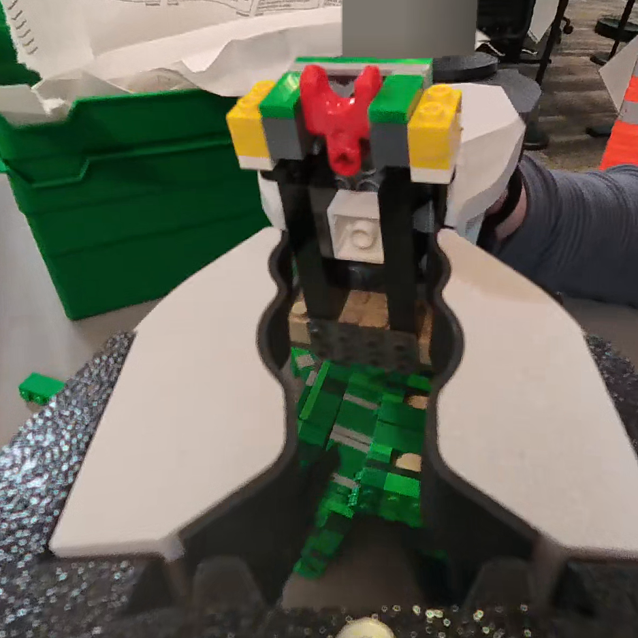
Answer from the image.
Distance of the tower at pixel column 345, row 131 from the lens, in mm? Estimated at 113 millimetres.
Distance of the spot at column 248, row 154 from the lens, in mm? Estimated at 120 millimetres.
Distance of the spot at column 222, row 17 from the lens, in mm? Estimated at 346 millimetres.
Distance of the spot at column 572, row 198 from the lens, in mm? Estimated at 312 millimetres.
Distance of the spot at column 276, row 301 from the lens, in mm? Estimated at 102 millimetres.
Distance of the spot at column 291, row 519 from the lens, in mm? Estimated at 81 millimetres.
